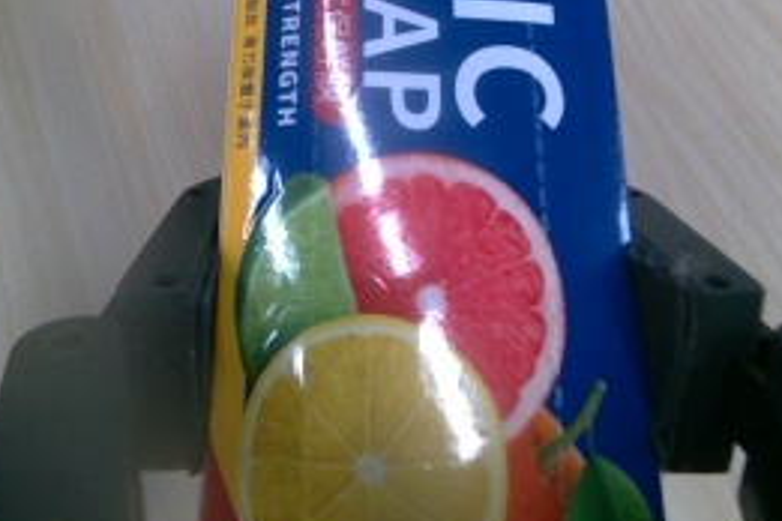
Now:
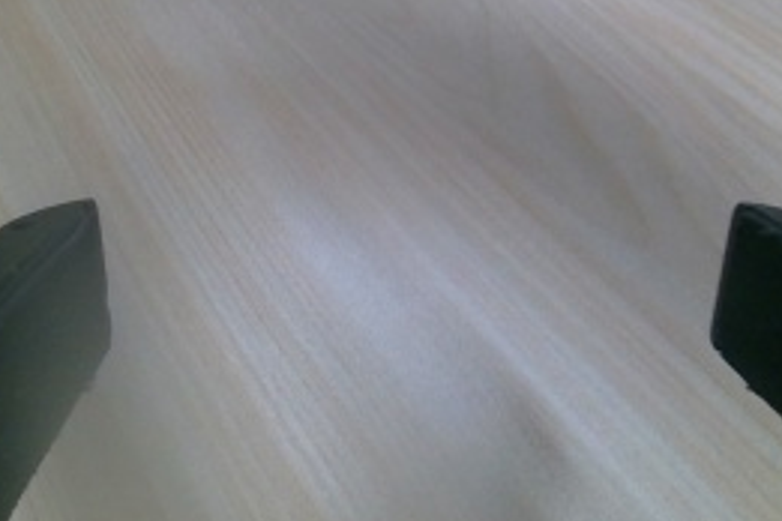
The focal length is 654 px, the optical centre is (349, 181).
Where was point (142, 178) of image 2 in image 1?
[159, 134]
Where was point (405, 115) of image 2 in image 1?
hidden
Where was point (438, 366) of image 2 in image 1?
hidden
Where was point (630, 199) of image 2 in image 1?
hidden
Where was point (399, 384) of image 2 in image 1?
hidden
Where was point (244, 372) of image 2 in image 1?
hidden
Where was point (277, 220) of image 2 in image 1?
hidden
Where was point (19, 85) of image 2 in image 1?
[70, 19]
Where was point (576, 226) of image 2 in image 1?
hidden
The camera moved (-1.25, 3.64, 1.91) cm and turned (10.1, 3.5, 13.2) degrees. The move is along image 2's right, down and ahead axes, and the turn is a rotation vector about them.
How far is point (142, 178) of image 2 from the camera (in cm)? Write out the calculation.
In image 1: (159, 134)
Lens distortion: small
Without the rotation = (159, 134) rotated by (-10.1, -3.5, -13.2) degrees = (121, 300)
Parallax in y = 300 - 178 = 122 px
Pixels from centre = 300 - 181 = 119 px
Depth = (focal length * move down - pixels from centre * move ahead) / parallax = (654 * 3.64 - 119 * 1.91) / 122 = (2380.56 - 227.29) / 122 = 2153.27 / 122 = 17.6 cm
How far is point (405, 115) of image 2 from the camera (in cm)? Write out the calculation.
In image 1: hidden, so can't triangulate
Depth ~ 18.6 cm
